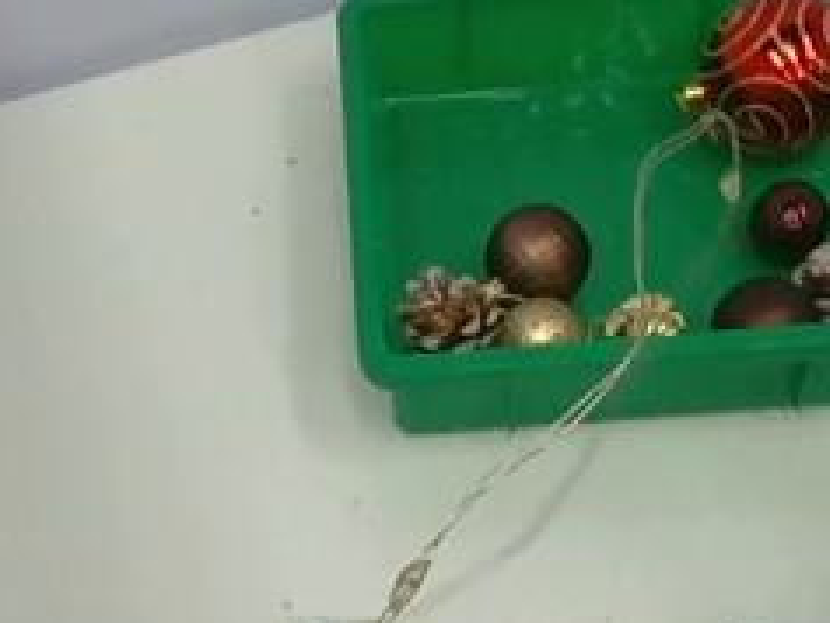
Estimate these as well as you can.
Prompt: If every pixel's x is replaced by image width minus x, does the red ornament then sit to the right or left of the brown ball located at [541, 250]?
(1) right
(2) left
Response: (2) left

Prompt: Suppose a tracker confused the two and placed the brown ball at the red ornament's location. In the image, is its error toward the right or left?
(1) right
(2) left
Response: (1) right

